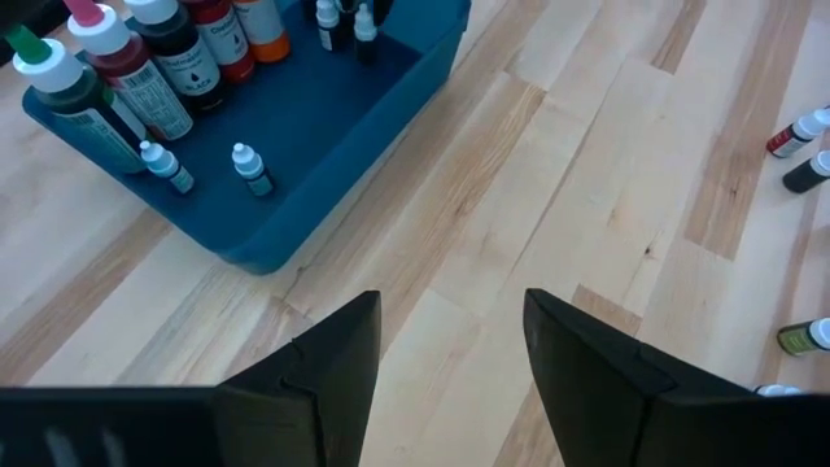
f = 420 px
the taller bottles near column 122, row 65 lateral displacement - 7.6 in left
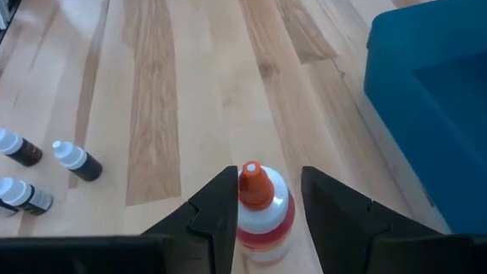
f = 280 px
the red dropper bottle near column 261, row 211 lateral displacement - 0.1 in left
